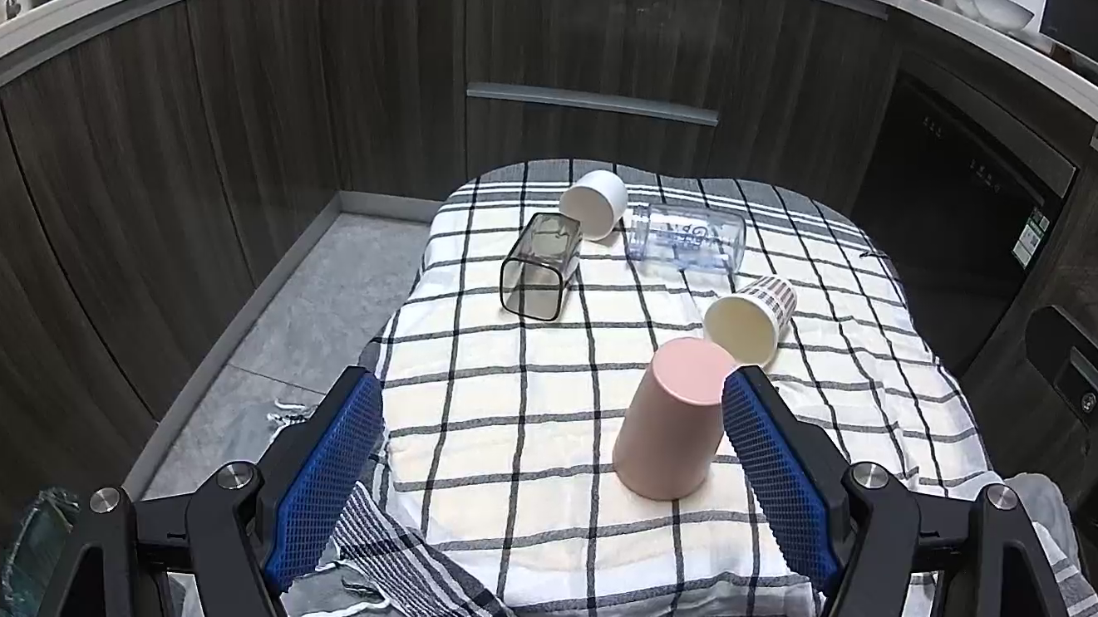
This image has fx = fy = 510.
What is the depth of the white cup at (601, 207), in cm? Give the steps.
Physical span ≈ 6.4 cm
Edges: (577, 181), (616, 223)
Span in pixels = sqrt((616 - 577)^2 + (223 - 181)^2) = 57 px
Depth = focal length * physical span / span in pixels = 510 * 6.4 / 57 = 57.3 cm
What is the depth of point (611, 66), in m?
1.097
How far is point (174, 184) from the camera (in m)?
0.716
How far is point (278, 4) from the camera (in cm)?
92.0
